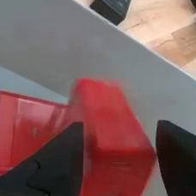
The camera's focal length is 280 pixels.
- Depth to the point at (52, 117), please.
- around 6.7 inches
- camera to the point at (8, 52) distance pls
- around 7.0 inches
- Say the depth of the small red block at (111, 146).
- around 3.8 inches
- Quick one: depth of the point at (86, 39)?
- around 6.2 inches
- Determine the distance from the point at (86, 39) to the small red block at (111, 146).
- around 3.2 inches
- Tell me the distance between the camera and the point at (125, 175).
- around 3.9 inches
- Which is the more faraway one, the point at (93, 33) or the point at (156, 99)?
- the point at (156, 99)
